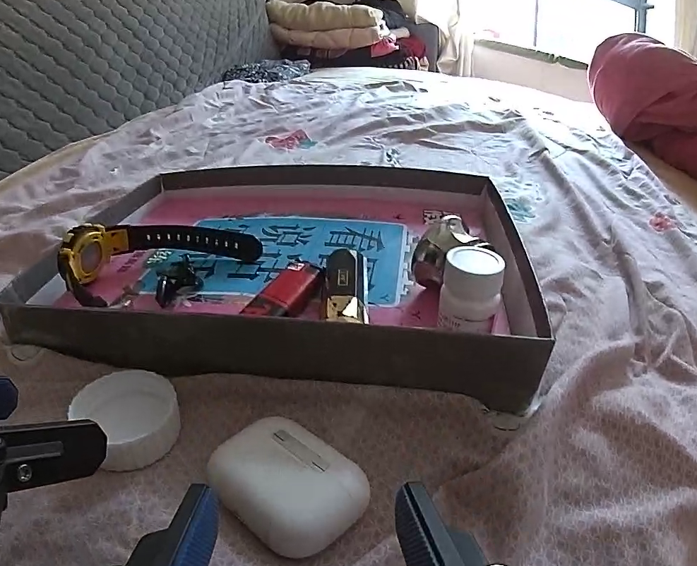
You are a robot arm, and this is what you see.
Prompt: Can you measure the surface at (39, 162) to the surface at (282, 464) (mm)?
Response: around 766 millimetres

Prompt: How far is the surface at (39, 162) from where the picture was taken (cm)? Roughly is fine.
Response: around 62 centimetres

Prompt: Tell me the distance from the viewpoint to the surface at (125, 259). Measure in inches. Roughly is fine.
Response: around 12 inches

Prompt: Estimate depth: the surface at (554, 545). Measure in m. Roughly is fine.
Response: around 0.12 metres

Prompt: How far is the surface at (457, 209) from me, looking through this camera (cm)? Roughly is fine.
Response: around 35 centimetres

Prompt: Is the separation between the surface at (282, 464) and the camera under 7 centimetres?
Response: no

